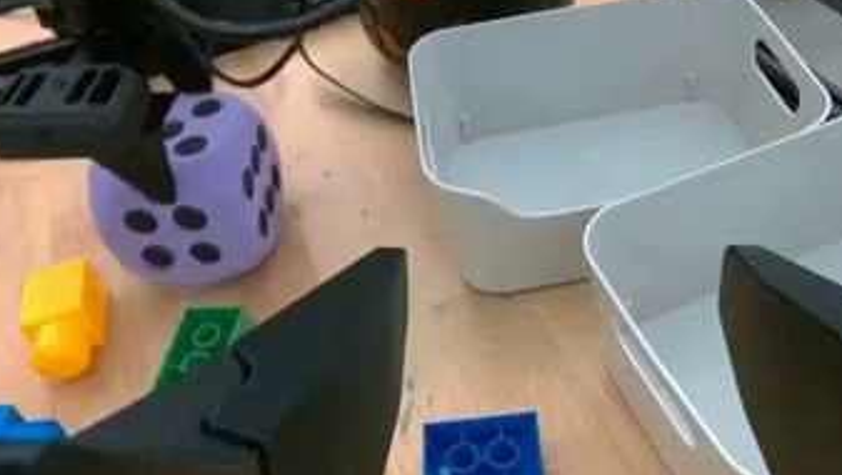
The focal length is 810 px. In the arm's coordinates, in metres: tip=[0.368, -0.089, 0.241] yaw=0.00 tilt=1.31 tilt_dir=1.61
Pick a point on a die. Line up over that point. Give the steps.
Die: at (186, 188)
Spot straight below the gripper: below the picture
Offset right in the picture ~ -0.176 m
Offset up in the picture ~ 0.228 m
Picture right, in the arm's axes = (cos(yaw), sin(yaw)) = (cos(0.00), sin(0.00)) = (1.000, 0.000)
Picture up, in the arm's axes = (-sin(yaw), cos(yaw)) = (0.000, 1.000)
Move = offset right * picture right + offset up * picture up = -0.176 * (1.000, 0.000) + 0.228 * (0.000, 1.000) = (-0.176, 0.228) m
Goal = tip + move = (0.368, -0.089) + (-0.176, 0.228) = (0.192, 0.139) m
Distance to move = sqrt((-0.176)**2 + 0.228**2) = 0.288 m
Lined up before the move (within 0.02 m)? 0.288 >= 0.02, so no
